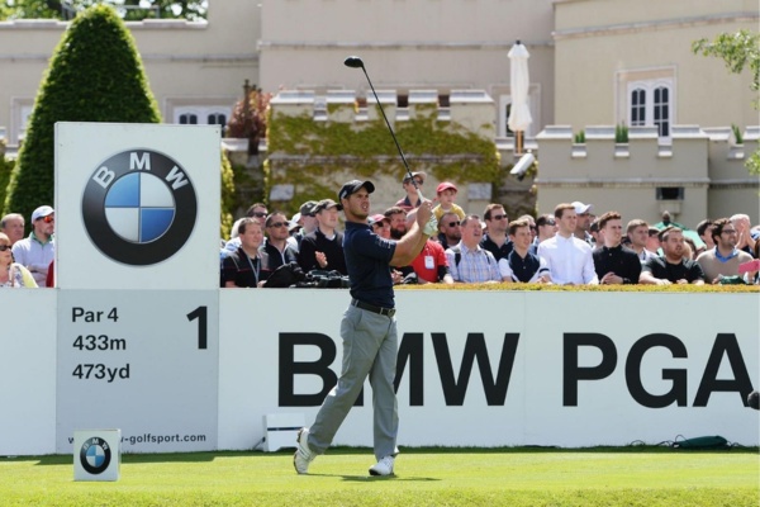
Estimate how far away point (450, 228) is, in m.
18.984
